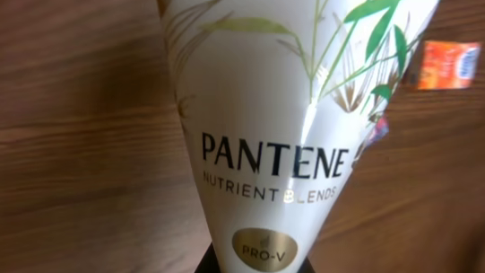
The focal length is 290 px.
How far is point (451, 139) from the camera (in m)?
0.391
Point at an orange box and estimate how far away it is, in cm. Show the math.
Location: (449, 57)
Edge pixels: (448, 88), (450, 42)
Size in the image = √((450 - 448)² + (88 - 42)²) = 46 px
True size ≈ 5.1 cm
Distance = focal length × true size / size in the image = 290 × 5.1 / 46 = 32.2 cm
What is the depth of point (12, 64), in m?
0.243
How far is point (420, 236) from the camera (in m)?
0.416
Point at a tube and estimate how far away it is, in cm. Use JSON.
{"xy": [256, 109], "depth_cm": 5.4}
